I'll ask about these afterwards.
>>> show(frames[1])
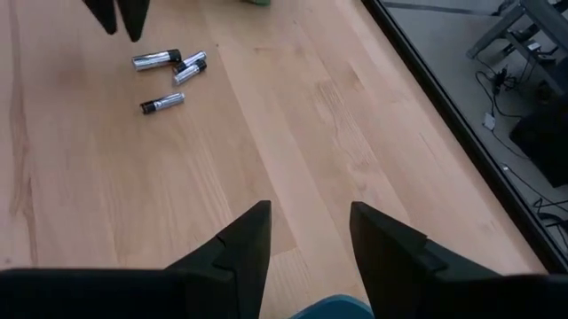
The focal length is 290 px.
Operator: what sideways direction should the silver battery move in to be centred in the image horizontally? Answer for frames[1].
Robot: right
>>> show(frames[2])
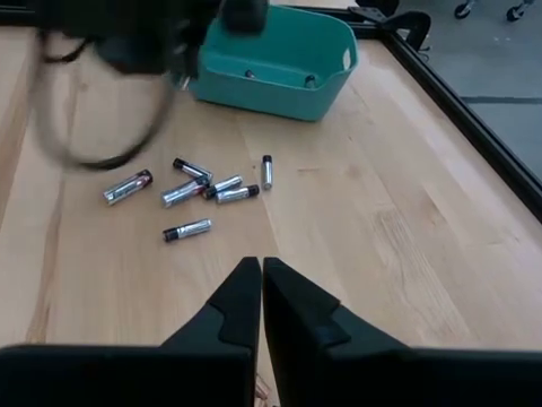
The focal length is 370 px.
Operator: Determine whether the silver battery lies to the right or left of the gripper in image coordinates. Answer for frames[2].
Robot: left
